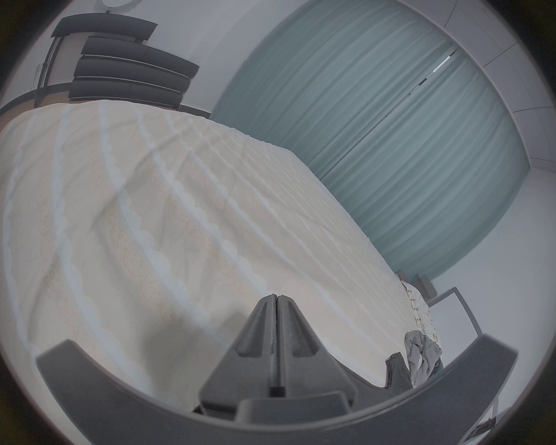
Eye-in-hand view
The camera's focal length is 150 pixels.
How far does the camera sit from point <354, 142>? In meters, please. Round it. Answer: Approx. 1.10 m
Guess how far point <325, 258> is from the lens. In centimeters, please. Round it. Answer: Approx. 35 cm
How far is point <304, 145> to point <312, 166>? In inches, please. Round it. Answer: Approx. 8 in
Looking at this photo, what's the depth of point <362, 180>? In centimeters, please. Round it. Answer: Approx. 116 cm
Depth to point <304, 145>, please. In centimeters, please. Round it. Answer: Approx. 129 cm
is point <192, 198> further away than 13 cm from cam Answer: Yes
